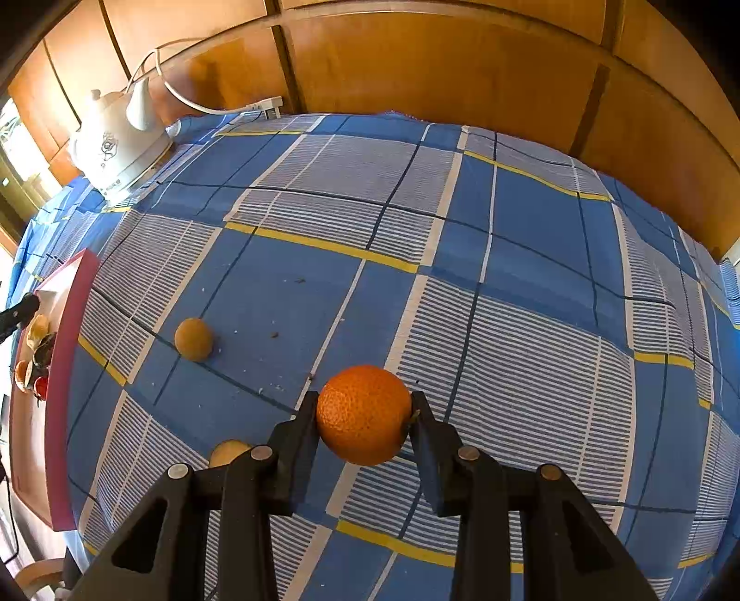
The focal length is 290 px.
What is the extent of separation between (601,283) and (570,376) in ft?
0.292

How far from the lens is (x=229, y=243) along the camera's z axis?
8.04 inches

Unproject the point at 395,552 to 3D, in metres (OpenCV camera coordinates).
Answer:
(0.016, 0.114, 0.108)

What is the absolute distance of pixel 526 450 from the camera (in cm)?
12.5

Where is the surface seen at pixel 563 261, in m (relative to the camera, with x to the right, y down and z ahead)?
(0.149, -0.046, 0.172)

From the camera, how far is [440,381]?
0.483ft

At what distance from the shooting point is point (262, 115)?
12.42 inches

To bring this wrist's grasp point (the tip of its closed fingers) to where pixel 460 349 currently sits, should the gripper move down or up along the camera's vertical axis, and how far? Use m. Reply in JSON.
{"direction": "up", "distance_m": 0.022}

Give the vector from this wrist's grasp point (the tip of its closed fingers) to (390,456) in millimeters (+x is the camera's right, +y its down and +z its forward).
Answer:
(9, 13, -31)

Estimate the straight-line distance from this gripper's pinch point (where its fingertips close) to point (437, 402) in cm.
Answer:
4.0

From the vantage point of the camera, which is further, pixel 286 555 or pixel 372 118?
pixel 372 118

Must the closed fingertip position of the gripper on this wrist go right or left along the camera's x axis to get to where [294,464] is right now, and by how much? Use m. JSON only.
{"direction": "left", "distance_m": 0.021}

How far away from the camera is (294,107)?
0.317 metres

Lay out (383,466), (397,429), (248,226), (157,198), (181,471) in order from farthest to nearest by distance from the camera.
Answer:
1. (157,198)
2. (248,226)
3. (383,466)
4. (397,429)
5. (181,471)

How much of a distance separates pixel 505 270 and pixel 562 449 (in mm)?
120

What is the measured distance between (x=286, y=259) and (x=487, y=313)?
0.139 meters

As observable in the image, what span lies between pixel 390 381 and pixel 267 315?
0.103 metres

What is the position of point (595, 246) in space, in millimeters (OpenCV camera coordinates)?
(197, -65, 177)

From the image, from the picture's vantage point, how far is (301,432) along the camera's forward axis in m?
0.089

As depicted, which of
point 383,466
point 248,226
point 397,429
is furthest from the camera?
point 248,226

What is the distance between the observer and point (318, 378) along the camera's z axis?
0.505ft

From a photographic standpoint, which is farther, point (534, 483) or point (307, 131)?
point (307, 131)

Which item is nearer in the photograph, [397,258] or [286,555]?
[286,555]

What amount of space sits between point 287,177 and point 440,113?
21.1 centimetres

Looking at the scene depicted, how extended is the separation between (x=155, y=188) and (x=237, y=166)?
128 mm

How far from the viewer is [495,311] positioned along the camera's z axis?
161 mm

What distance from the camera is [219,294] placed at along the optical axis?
0.607 ft
